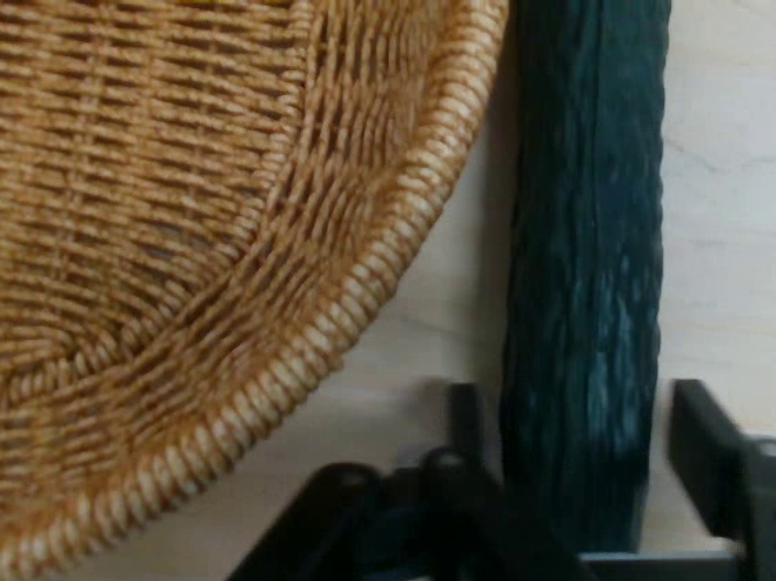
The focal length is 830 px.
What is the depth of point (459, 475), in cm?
13.4
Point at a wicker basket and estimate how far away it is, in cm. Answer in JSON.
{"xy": [208, 262], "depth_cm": 20.7}
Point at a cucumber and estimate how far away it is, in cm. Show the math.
Pixel: (587, 277)
Opposite edges: (510, 271), (662, 277)
Span in the image = √((662 − 510)² + (277 − 271)²) = 152 px
Real span ≈ 3.4 cm
Distance from the camera = focal length × real span / span in the image = 830 × 3.4 / 152 = 18.6 cm
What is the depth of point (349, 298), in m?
0.138
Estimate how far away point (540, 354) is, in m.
0.184
